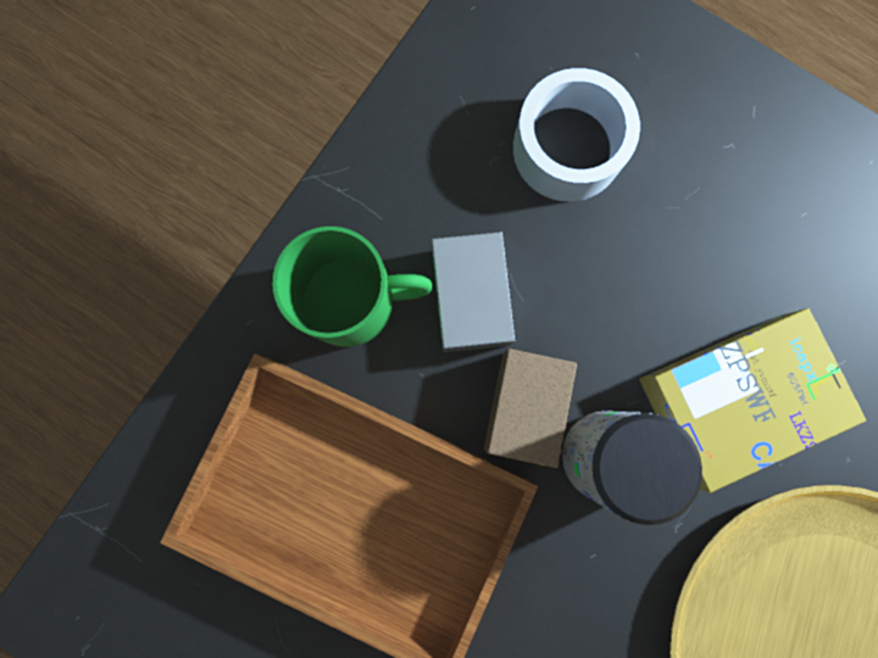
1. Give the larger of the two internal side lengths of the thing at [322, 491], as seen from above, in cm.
23.1
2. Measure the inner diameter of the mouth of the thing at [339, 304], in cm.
7.5
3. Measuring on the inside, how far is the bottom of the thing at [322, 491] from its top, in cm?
2.9
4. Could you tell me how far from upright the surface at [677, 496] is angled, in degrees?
90
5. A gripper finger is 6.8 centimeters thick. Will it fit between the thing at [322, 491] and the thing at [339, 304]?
No.
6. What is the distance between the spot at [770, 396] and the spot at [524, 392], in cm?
19.3
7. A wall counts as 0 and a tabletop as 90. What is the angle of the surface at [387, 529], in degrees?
90
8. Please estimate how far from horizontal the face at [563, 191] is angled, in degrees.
90
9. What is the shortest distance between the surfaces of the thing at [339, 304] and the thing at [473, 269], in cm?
0.5
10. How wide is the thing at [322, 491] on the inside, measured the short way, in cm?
14.5
